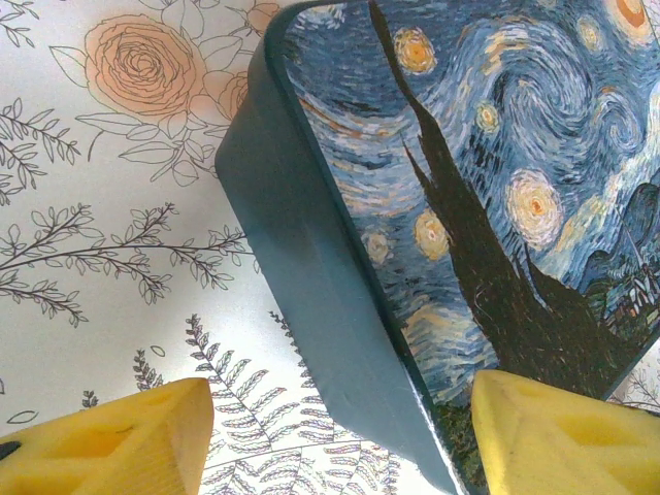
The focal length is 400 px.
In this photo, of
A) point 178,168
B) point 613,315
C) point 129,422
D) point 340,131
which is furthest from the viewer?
point 178,168

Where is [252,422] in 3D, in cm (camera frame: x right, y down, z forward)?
(-2.9, 6.2, 14.3)

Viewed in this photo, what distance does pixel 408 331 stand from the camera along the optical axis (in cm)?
9.1

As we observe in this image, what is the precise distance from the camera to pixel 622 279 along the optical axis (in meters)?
0.128

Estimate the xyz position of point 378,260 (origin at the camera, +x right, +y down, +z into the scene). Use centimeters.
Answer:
(1.0, 0.3, 9.1)

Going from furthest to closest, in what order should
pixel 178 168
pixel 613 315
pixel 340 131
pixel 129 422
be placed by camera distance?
1. pixel 178 168
2. pixel 613 315
3. pixel 340 131
4. pixel 129 422

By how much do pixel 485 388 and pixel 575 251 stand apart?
61mm

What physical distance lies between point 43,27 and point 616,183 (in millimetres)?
198

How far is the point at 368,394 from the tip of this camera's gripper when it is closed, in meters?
0.021

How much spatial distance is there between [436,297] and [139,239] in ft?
0.328

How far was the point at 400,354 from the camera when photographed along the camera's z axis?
89 mm

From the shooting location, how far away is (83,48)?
5.38 inches

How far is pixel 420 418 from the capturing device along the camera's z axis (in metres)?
0.092

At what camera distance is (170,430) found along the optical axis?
73mm

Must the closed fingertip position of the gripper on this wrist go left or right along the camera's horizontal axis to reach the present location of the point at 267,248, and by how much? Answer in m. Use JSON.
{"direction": "left", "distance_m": 0.024}

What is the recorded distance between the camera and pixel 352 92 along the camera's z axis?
0.307ft

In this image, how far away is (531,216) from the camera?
0.371 feet

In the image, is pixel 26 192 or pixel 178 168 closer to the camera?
pixel 26 192

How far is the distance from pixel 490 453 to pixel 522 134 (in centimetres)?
8.6

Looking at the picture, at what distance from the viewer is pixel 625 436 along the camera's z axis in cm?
6.4

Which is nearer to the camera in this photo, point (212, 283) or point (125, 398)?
point (125, 398)

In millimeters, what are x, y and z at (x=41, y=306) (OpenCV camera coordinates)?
(-89, 18, 121)

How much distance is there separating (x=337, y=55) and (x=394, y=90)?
16 millimetres

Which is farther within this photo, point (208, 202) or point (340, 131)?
point (208, 202)

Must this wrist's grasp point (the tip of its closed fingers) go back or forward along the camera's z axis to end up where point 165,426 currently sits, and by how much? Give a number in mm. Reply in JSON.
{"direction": "back", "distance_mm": 22}

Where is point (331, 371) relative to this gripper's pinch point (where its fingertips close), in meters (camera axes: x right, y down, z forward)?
(-0.002, 0.006, 0.038)

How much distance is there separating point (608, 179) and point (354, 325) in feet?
0.332
